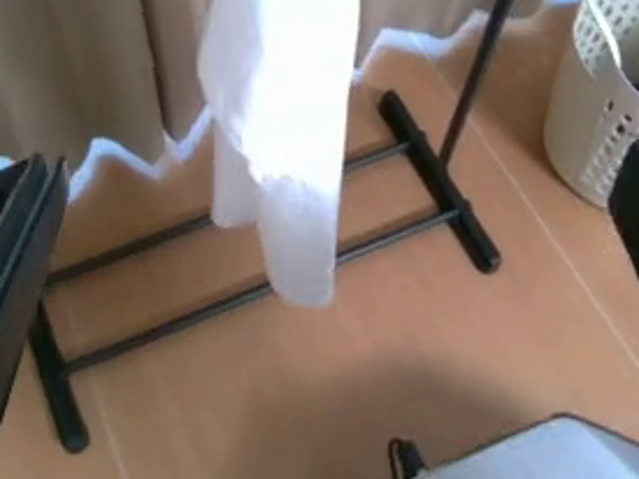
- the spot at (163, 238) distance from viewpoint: 1.34 m
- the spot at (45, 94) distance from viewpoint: 1.18 m
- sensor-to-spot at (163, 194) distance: 1.40 m
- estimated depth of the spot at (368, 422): 1.23 m
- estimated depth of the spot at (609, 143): 1.26 m
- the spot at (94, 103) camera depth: 1.28 m
